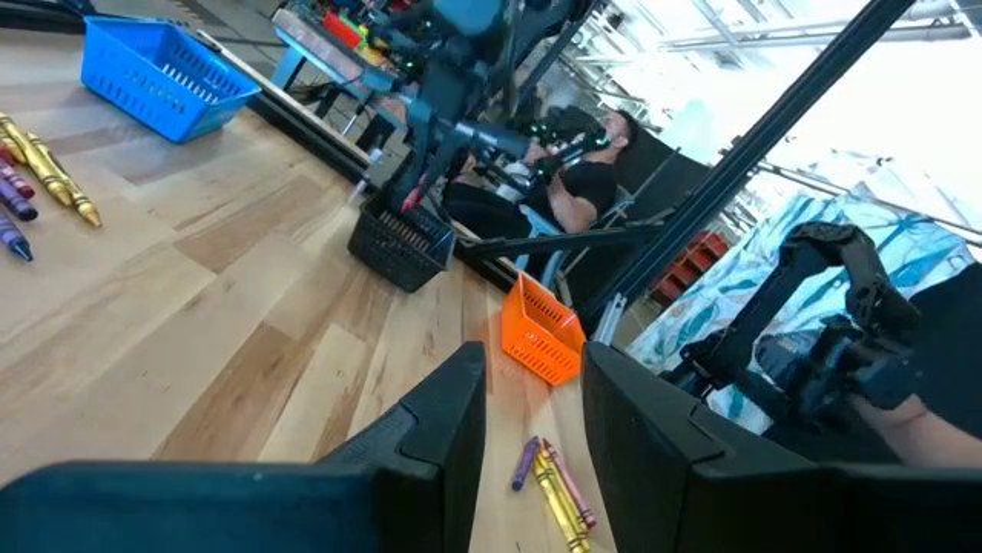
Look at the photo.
Sweeping a vertical line from the image's left edge toward its right, would it reach the yellow crayon @ (83, 205) before the red crayon @ (547, 446)?
=> Yes
Which arrow key, left or right, moves a cursor on this image from the yellow crayon @ (83, 205) toward the red crayon @ (547, 446)?
=> Right
